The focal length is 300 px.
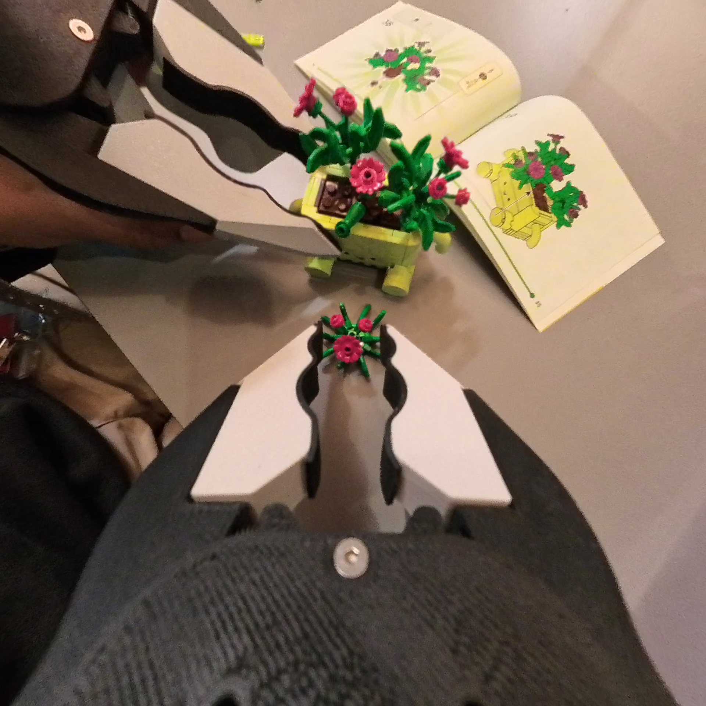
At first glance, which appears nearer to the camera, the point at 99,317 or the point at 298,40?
the point at 99,317

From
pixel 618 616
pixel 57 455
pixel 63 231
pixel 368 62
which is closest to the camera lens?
pixel 618 616

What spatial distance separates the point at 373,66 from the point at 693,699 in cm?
39.4

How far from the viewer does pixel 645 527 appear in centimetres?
14.9

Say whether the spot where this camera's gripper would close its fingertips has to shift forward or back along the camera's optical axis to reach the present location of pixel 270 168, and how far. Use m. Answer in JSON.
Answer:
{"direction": "forward", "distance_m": 0.054}

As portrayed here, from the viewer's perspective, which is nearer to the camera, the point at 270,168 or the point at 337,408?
the point at 337,408

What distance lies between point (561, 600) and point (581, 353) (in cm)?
16.5

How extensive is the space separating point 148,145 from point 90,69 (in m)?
0.025

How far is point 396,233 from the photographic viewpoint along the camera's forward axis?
146 millimetres

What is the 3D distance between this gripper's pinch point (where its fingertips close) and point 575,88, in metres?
0.247

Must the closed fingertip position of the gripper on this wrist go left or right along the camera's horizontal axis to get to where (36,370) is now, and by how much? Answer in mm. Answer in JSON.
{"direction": "left", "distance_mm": 239}

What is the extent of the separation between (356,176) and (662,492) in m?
0.217

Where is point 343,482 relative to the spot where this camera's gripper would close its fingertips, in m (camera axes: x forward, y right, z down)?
(0.007, -0.005, 0.084)

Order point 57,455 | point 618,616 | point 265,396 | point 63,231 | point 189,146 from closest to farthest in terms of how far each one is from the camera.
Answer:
1. point 618,616
2. point 265,396
3. point 189,146
4. point 63,231
5. point 57,455

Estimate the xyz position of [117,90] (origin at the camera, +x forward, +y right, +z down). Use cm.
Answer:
(11.8, -9.4, -10.5)

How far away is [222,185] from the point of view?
12.2 cm

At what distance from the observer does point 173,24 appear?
4.49 inches

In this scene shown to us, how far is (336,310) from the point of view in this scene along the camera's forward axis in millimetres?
182

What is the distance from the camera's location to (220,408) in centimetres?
8.5

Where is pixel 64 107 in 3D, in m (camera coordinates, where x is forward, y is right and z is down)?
(0.098, -0.096, -0.082)

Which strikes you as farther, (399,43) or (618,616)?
(399,43)

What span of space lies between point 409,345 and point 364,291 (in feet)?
0.262

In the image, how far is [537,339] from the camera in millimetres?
174

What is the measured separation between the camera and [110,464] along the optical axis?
19.0 cm

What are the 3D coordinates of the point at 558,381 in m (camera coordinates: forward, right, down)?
(0.168, 0.117, 0.016)

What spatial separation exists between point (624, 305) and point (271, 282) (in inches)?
8.45

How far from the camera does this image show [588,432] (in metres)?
0.161
